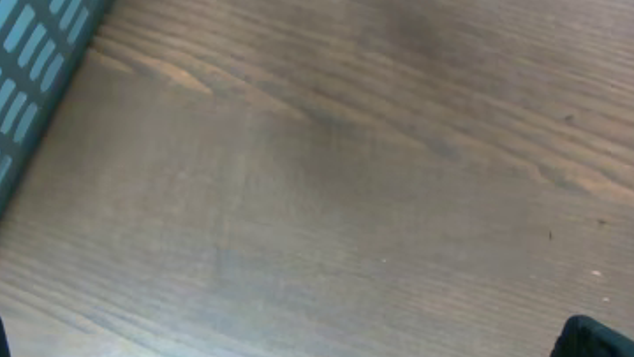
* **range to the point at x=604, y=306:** 40.3 cm
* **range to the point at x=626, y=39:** 44.8 cm
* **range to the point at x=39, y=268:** 38.1 cm
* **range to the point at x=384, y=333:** 38.9 cm
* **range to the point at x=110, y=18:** 42.4 cm
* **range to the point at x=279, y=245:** 39.7 cm
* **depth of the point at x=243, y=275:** 39.1 cm
